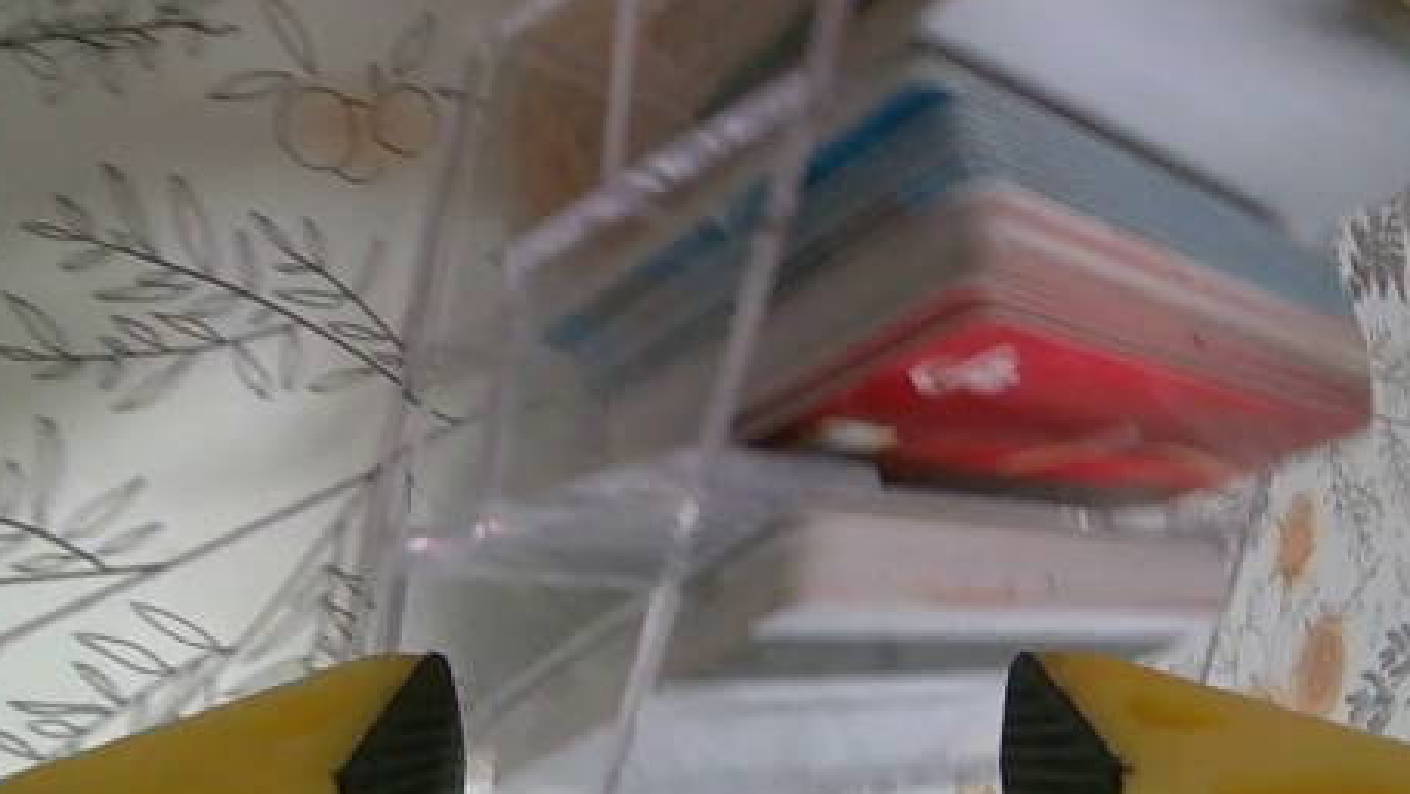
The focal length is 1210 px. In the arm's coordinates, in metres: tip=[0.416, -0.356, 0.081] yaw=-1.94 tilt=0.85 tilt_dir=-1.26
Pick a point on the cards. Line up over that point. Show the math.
Cards: at (1071, 390)
Going straight down, the gripper lands at: (388, 585)
Gap right in the image: about 0.042 m
Gap up in the image: about 0.023 m
Image right, in the arm's axes = (cos(yaw), sin(yaw)) = (cos(-1.94), sin(-1.94)) = (-0.361, -0.933)
Image up, in the arm's axes = (-sin(yaw), cos(yaw)) = (0.933, -0.361)
Move = gap right * image right + gap up * image up = 0.042 * (-0.361, -0.933) + 0.023 * (0.933, -0.361) = (0.006, -0.047) m
Target = tip + move = (0.416, -0.356) + (0.006, -0.047) = (0.422, -0.403) m
Length of the move = sqrt(0.006^2 + (-0.047)^2) = 0.047 m
Already lined up (within 0.02 m)? 0.047 >= 0.02, so no
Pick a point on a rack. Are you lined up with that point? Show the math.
Rack: at (545, 452)
Going straight down, the gripper lands at: (388, 585)
Gap right in the image: about 0.014 m
Gap up in the image: about 0.015 m
Image right, in the arm's axes = (cos(yaw), sin(yaw)) = (cos(-1.94), sin(-1.94)) = (-0.361, -0.933)
Image up, in the arm's axes = (-sin(yaw), cos(yaw)) = (0.933, -0.361)
Move = gap right * image right + gap up * image up = 0.014 * (-0.361, -0.933) + 0.015 * (0.933, -0.361) = (0.009, -0.018) m
Target = tip + move = (0.416, -0.356) + (0.009, -0.018) = (0.425, -0.374) m
Length of the move = sqrt(0.009^2 + (-0.018)^2) = 0.02012 m
Lined up (within 0.02 m)? 0.02012 >= 0.02, so no
